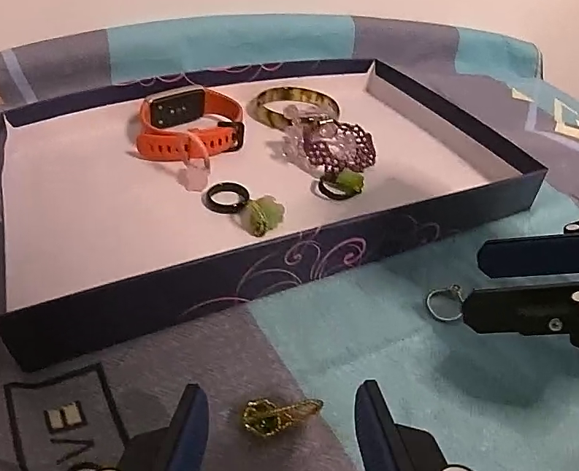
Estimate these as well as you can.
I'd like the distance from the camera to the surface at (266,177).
25.2 cm

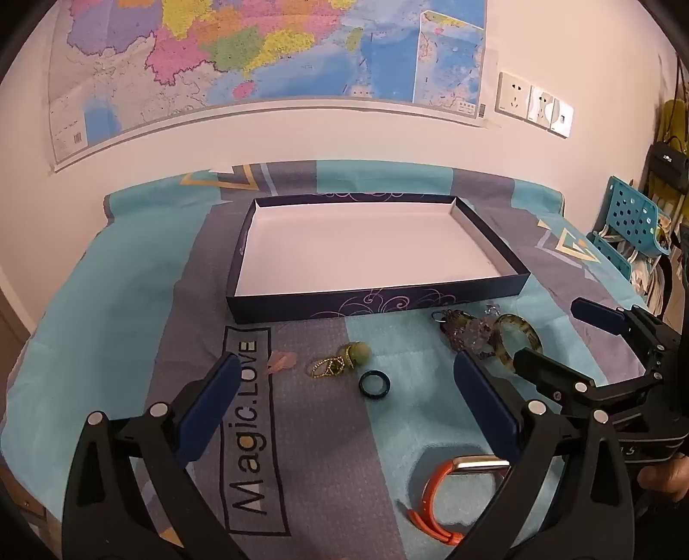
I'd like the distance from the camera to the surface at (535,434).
4.8 cm

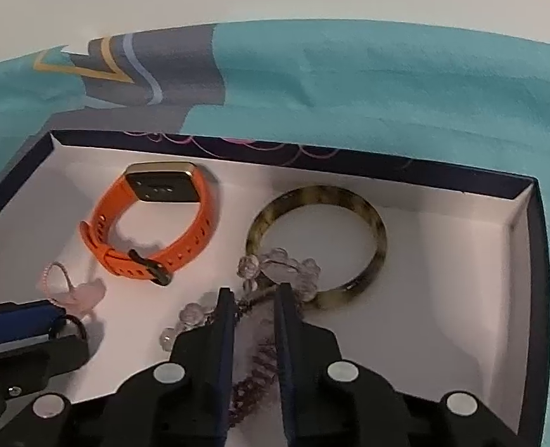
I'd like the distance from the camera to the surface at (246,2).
24.5 cm

